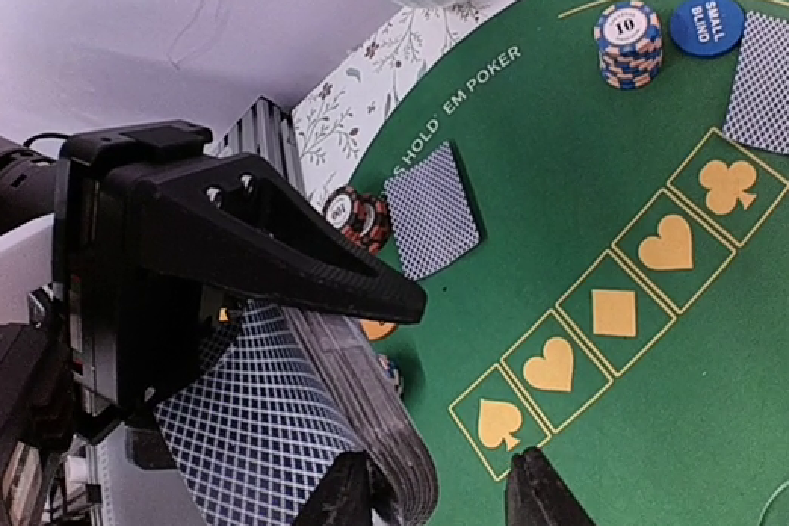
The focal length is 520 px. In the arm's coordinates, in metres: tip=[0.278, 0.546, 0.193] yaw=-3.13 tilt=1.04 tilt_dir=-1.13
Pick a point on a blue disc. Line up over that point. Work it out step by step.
Blue disc: pixel (706, 27)
Going straight down, the gripper lands at: (438, 470)
Gap right in the image ≈ 0.085 m
Gap up in the image ≈ 0.216 m
Image right, in the arm's axes = (cos(yaw), sin(yaw)) = (cos(-3.13), sin(-3.13)) = (-1.000, -0.012)
Image up, in the arm's axes = (-sin(yaw), cos(yaw)) = (0.012, -1.000)
Move = gap right · image right + gap up · image up = 0.085 · (-1.000, -0.012) + 0.216 · (0.012, -1.000) = (-0.082, -0.217) m
Target = tip + move = (0.278, 0.546) + (-0.082, -0.217) = (0.196, 0.329) m
Length of the move = √((-0.082)² + (-0.217)²) = 0.232 m
Lined up already (within 0.02 m)? 0.232 ≥ 0.02, so no
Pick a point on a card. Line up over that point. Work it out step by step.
Card: pixel (561, 380)
Going straight down, the gripper lands at: (438, 470)
Gap right in the image ≈ -0.045 m, ignoring height (the point only appears right of the landing spot because of the viewpoint)
Gap up in the image ≈ 0.037 m
Image right, in the arm's axes = (cos(yaw), sin(yaw)) = (cos(-3.13), sin(-3.13)) = (-1.000, -0.012)
Image up, in the arm's axes = (-sin(yaw), cos(yaw)) = (0.012, -1.000)
Move = gap right · image right + gap up · image up = -0.045 · (-1.000, -0.012) + 0.037 · (0.012, -1.000) = (0.045, -0.036) m
Target = tip + move = (0.278, 0.546) + (0.045, -0.036) = (0.323, 0.510) m
Length of the move = √(0.045² + (-0.036)²) = 0.058 m
Lined up already (within 0.02 m)? 0.058 ≥ 0.02, so no
